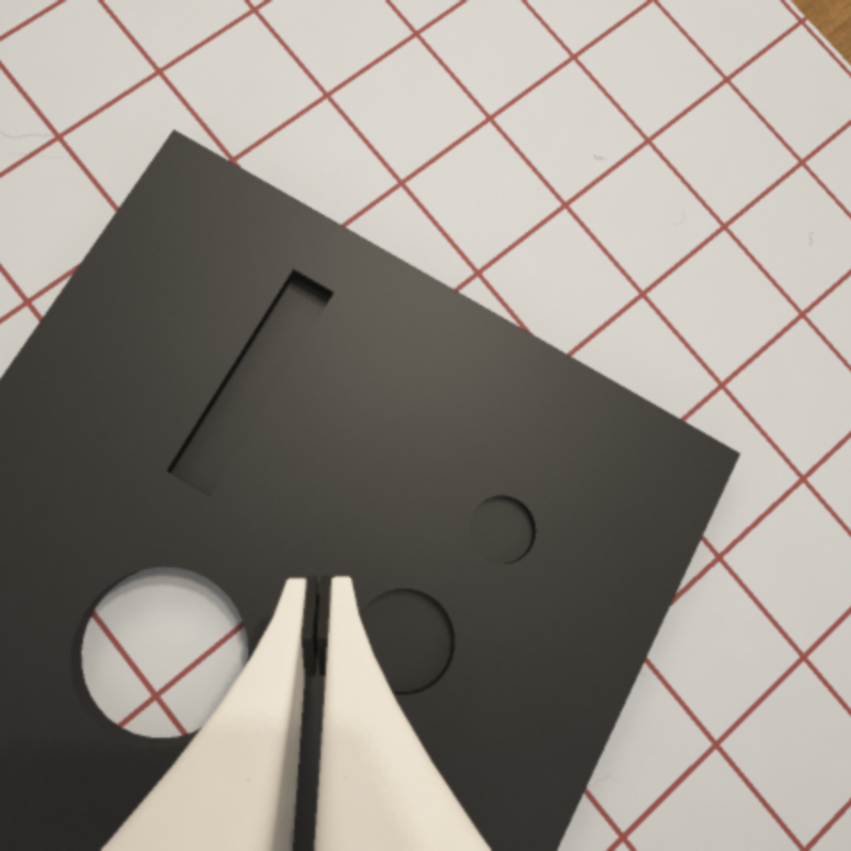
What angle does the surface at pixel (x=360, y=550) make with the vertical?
90 deg

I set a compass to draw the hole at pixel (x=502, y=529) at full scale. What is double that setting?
2 cm

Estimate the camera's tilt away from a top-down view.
13 deg

